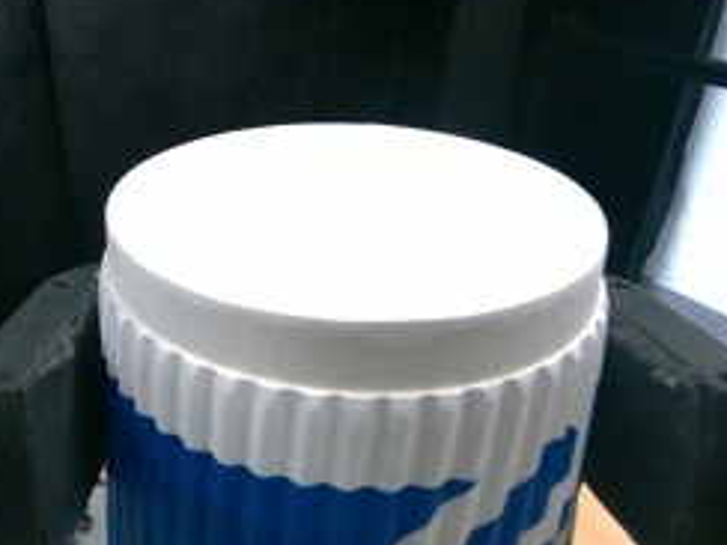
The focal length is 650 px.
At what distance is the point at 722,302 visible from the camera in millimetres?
1821

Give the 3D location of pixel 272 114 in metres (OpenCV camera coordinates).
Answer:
(-0.185, -0.318, 1.292)

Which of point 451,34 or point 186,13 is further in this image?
point 451,34

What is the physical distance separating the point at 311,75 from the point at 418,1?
26.6 centimetres

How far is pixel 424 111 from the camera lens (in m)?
1.469

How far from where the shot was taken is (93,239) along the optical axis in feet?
4.022

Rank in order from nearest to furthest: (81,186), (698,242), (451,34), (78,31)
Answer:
(78,31)
(81,186)
(451,34)
(698,242)

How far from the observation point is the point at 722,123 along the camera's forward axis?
1.712 metres

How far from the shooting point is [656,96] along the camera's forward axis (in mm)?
1302

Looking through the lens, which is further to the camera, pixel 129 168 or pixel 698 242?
pixel 698 242

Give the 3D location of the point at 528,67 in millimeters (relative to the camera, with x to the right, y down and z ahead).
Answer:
(353, -448, 1463)

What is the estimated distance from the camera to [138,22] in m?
1.089

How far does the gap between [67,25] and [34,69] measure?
9.5 cm

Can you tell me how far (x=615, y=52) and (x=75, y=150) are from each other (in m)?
1.054

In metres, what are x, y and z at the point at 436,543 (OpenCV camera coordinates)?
(0.007, 0.028, 0.067)

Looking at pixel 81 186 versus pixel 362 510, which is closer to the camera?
pixel 362 510

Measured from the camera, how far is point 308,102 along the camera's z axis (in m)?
1.320

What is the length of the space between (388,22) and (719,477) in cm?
134.9

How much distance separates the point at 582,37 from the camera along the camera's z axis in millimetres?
1385

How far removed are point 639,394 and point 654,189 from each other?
1401 mm

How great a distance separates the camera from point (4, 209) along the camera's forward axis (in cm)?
109.9

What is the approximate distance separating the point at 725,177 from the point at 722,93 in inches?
8.04

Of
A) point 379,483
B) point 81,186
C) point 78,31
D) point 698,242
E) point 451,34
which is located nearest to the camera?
point 379,483
